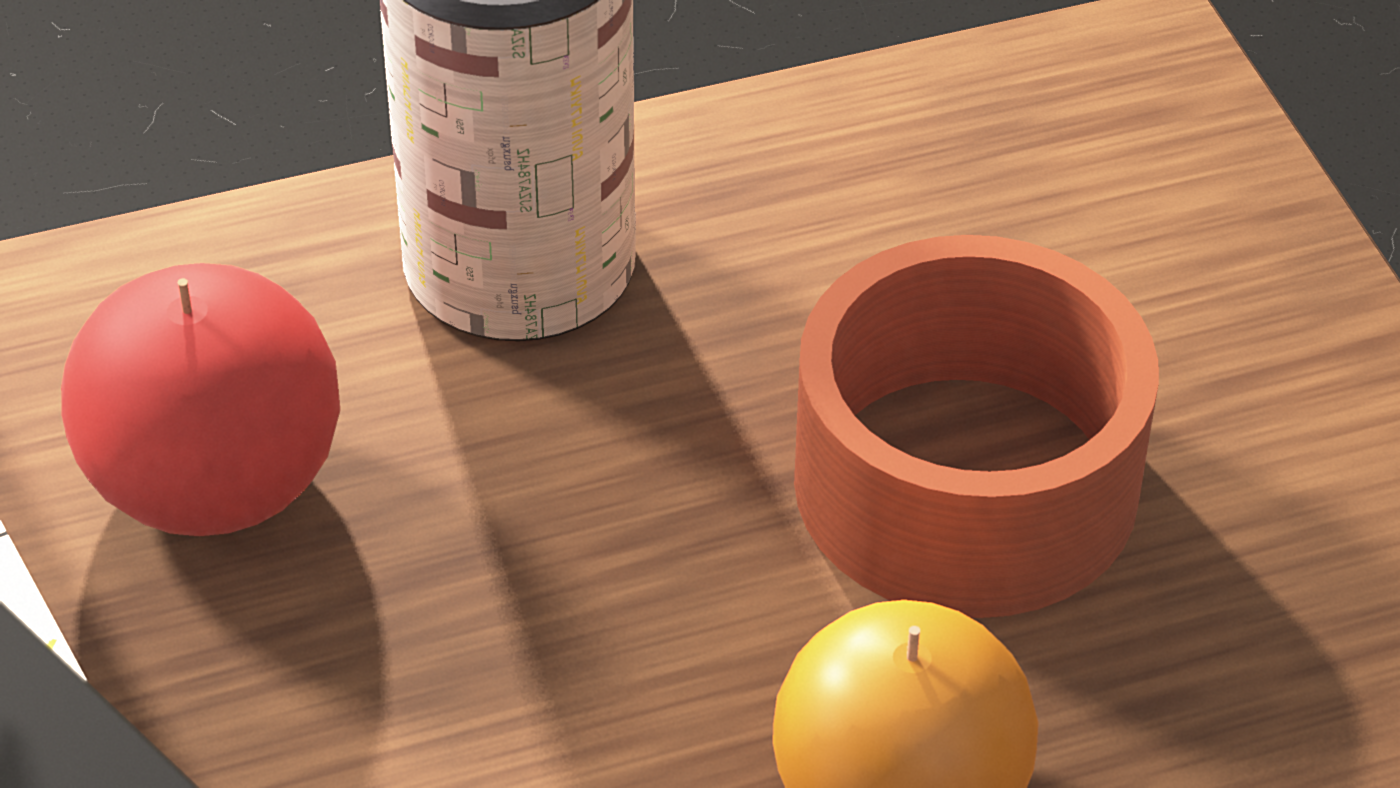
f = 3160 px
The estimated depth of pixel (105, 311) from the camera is 805 mm.
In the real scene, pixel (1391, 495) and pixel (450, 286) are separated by 261 mm, point to point.
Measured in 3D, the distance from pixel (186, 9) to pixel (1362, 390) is 1291 mm.
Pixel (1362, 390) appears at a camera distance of 871 mm.
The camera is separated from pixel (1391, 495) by 845 mm.
